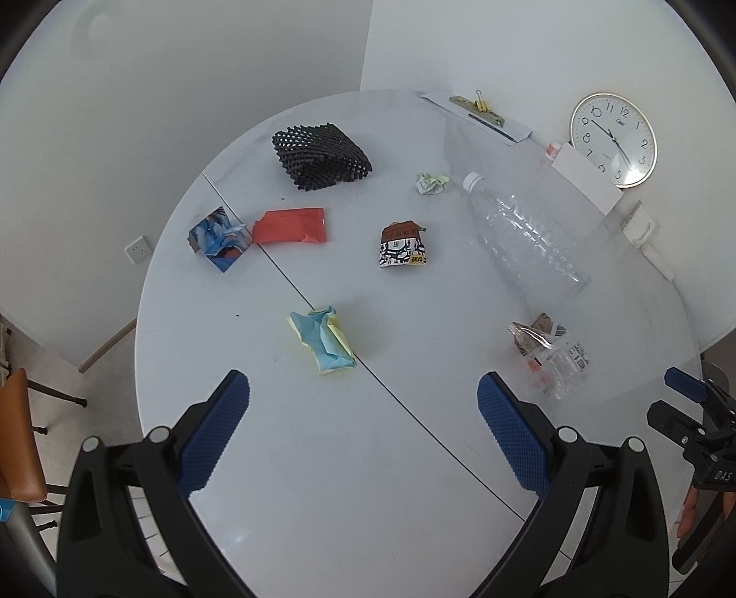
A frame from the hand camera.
Suppose the blue printed wrapper at (219,239) moved straight down the image without any sideways drift. Would it end up in the left half of the frame?
Answer:
Yes
Which of the red packet at (292,225) or the brown-and-white snack wrapper at (403,244) could be slid left, as the camera sees it, without getting any closer to the other?
Answer:
The red packet
In a selfie-style mirrored version of this photo, is the blue printed wrapper at (219,239) on the right side?
Answer:
Yes
